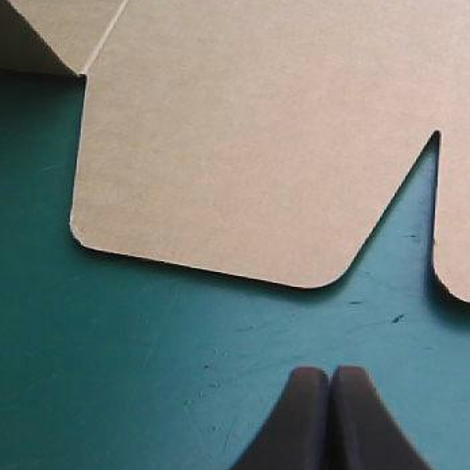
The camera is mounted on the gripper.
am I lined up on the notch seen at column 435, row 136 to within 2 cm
no
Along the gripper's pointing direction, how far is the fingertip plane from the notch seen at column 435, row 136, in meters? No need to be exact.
about 0.19 m
